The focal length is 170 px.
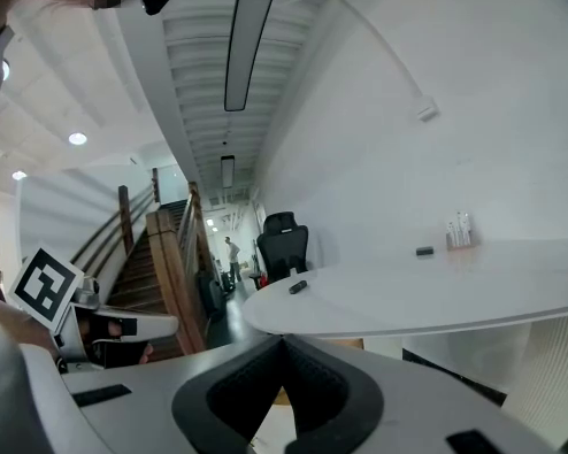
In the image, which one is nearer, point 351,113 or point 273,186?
point 351,113

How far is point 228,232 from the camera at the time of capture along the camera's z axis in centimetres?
446.2

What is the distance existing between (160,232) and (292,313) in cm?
104.1

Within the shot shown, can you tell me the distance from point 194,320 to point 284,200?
174.0cm

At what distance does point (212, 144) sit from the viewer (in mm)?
2456

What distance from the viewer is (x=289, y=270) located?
1.554 m

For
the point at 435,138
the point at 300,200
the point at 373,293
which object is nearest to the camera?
the point at 373,293

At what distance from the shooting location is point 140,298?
1.674m

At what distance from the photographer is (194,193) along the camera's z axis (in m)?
3.037

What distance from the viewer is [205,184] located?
147.35 inches

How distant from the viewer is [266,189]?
304.5 centimetres

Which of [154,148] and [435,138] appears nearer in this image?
[435,138]

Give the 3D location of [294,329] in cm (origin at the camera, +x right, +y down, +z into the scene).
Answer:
(1.9, 18.2, 27.6)

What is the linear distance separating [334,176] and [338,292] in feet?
3.368

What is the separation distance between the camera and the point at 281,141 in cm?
206.2

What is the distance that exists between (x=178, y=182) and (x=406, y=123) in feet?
20.274

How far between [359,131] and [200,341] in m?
1.683

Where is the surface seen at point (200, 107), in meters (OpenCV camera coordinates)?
(-0.931, -1.368, 1.690)

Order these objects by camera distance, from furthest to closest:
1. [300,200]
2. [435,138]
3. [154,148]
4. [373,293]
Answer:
[154,148]
[300,200]
[435,138]
[373,293]

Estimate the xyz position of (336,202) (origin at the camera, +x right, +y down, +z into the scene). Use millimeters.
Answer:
(393, -187, 1282)

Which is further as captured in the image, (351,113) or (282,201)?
(282,201)

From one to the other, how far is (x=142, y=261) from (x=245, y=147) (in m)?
2.513

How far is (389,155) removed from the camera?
0.788m
